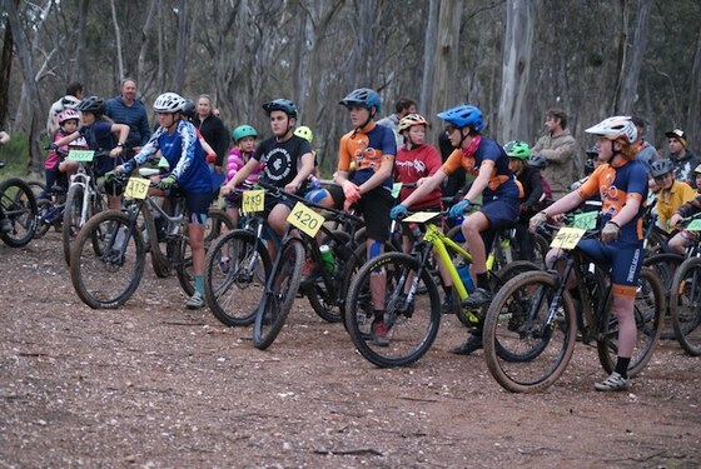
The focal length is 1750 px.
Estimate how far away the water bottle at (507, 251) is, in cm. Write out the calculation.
Endpoints: (505, 235), (507, 264)
Actual size ≈ 23.0 cm
Size in the image = √((507 − 505)² + (264 − 235)²) = 29 px
Depth = focal length × actual size ÷ size in the image = 1750 × 23.0 ÷ 29 = 1387.9 cm
